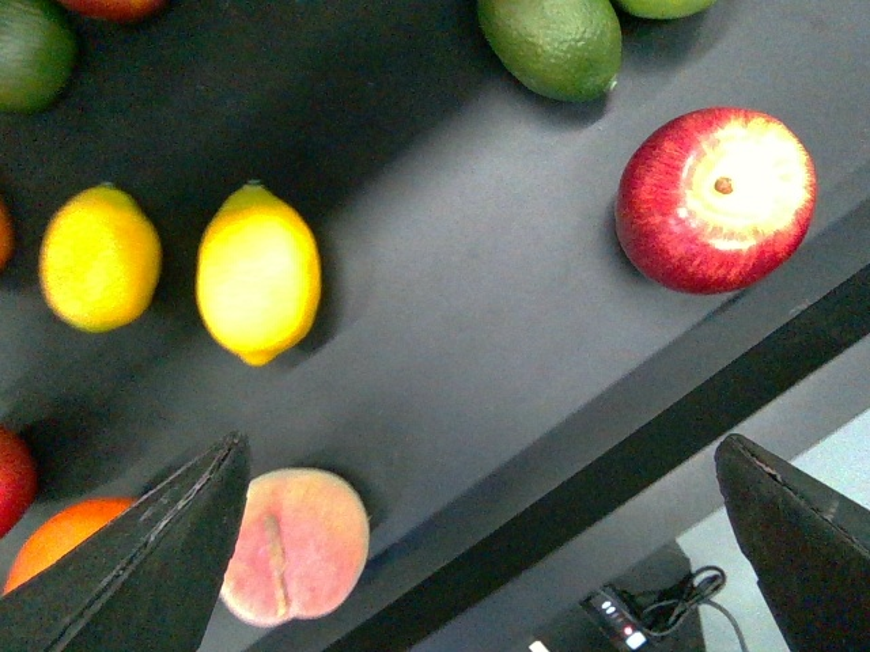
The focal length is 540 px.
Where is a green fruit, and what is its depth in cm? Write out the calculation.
Pixel: (551, 45)
Opposite edges: (494, 51), (621, 51)
Span in the image = 621 − 494 = 127 px
True span ≈ 6.5 cm
Distance = focal length × true span ÷ span in the image = 540 × 6.5 ÷ 127 = 27.6 cm
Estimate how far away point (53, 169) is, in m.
0.349
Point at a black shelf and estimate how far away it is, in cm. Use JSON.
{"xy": [517, 313], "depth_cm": 31.0}
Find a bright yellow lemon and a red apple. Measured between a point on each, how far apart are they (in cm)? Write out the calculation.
Bright yellow lemon: at (260, 272), depth ≈ 27.6 cm
Red apple: at (717, 200), depth ≈ 21.8 cm
Offset across the image ≈ 20.5 cm
Depth offset = 27.6 − 21.8 = 5.8 cm
Straight-line distance = √(offset across the image² + depth offset²) = √(20.5² + 5.8²) = 21.3 cm
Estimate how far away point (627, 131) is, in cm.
29.8
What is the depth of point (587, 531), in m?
0.244
